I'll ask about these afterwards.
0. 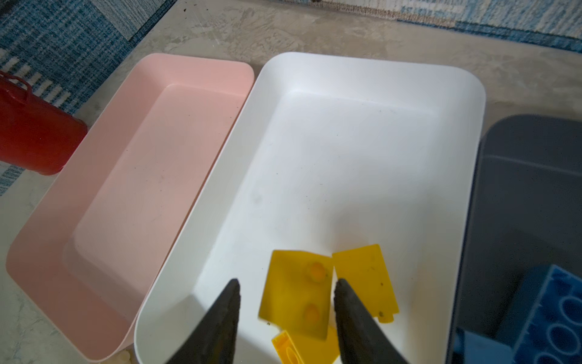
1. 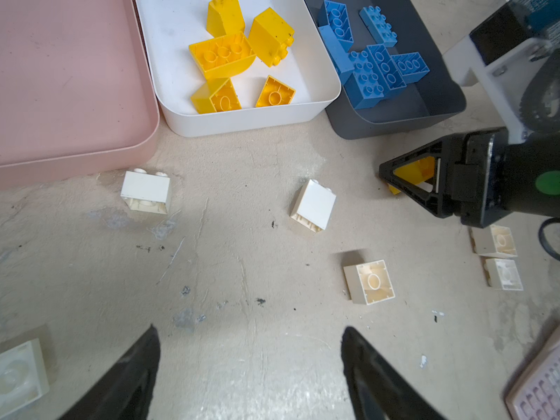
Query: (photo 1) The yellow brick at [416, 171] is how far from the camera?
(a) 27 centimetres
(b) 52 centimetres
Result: a
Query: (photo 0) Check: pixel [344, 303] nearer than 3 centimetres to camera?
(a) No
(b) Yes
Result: a
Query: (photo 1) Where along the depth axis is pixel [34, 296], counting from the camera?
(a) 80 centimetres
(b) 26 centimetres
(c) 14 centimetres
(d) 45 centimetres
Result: c
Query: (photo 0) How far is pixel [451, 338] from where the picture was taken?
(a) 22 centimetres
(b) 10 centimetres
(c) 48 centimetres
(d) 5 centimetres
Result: b
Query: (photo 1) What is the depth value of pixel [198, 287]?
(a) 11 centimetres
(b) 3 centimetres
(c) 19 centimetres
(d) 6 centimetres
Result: c
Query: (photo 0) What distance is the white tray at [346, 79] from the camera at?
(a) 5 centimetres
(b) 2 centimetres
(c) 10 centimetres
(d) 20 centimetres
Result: d
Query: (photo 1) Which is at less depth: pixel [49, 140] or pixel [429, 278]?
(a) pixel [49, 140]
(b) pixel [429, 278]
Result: a
